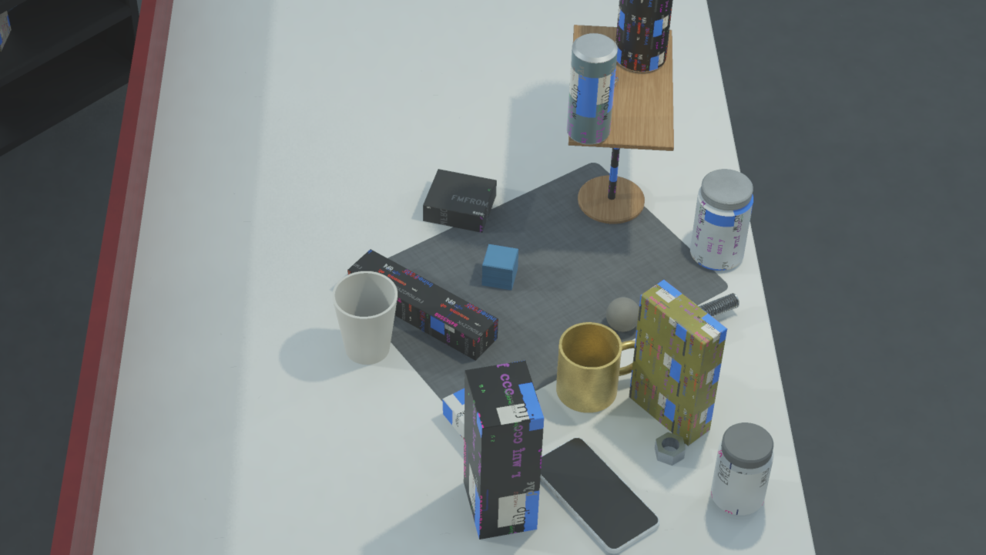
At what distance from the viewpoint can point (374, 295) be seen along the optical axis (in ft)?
7.006

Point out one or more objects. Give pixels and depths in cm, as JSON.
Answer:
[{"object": "cube", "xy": [500, 267], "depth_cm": 220.5}]

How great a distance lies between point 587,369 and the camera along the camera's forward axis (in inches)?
80.23

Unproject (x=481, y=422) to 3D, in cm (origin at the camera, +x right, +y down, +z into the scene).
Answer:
(-1.2, 15.1, 182.7)

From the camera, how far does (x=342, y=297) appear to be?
211.8 cm

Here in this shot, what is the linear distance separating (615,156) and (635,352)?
1.105 feet

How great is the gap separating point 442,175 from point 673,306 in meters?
0.481

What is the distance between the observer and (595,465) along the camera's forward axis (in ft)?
6.661

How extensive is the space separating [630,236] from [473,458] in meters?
0.505

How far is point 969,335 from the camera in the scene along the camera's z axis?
3146 millimetres

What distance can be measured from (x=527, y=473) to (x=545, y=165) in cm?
61.9

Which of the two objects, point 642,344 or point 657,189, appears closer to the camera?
point 642,344

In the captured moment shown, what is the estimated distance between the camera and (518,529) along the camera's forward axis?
6.451 feet

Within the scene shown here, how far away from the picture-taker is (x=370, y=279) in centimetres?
212.1

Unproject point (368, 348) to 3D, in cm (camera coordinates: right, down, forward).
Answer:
(-15.0, 8.5, 211.2)

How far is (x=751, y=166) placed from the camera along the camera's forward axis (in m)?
3.445

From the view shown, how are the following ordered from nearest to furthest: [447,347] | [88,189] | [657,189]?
1. [447,347]
2. [657,189]
3. [88,189]
